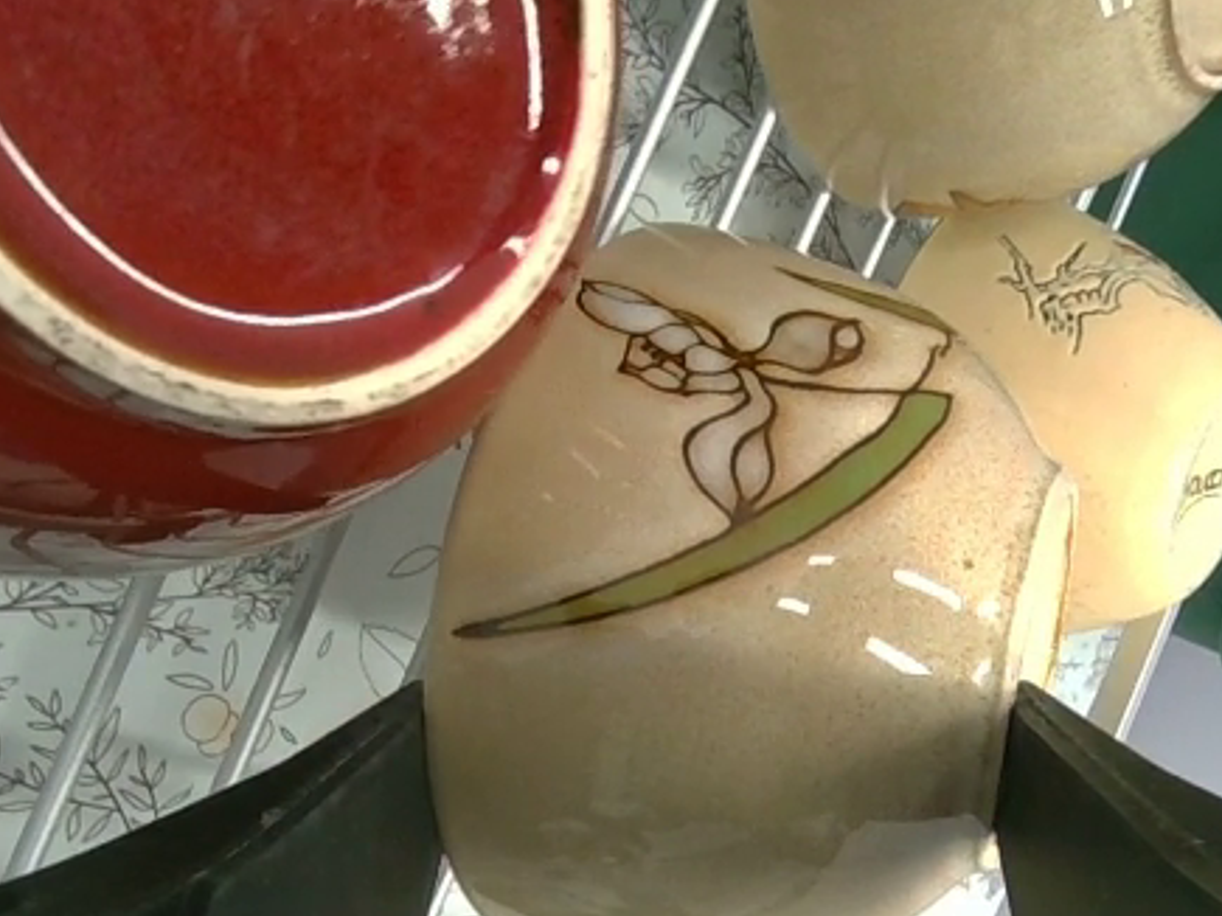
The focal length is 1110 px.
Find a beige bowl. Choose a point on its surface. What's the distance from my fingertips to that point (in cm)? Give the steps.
Where the fingertips would meet: pixel (720, 705), depth: about 14.9 cm
Beige bowl: pixel (751, 580), depth: about 12.5 cm
Ahead = object depth - fingertip depth = 12.5 - 14.9 = -2.4 cm
Right of the fingertips: about 0.4 cm
Down from the fingertips: about -1.7 cm
Total distance = sqrt(ahead^2 + right^2 + down^2) = sqrt((-2.4)^2 + 0.4^2 + (-1.7)^2) = 3.0 cm
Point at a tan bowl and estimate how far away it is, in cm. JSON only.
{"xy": [1127, 375], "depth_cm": 22.7}
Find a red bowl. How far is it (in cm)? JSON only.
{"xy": [220, 164], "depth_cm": 7.6}
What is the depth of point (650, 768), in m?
0.13
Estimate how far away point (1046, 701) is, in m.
0.13
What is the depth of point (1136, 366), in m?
0.23
